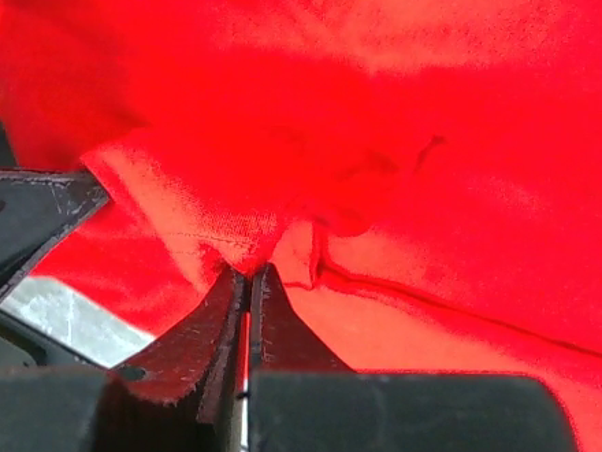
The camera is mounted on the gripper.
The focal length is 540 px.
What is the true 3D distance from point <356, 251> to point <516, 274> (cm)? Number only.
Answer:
6.2
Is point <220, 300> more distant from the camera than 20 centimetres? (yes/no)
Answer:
no
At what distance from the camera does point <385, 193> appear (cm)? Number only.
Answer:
20.2
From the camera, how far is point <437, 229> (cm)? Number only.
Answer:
20.8
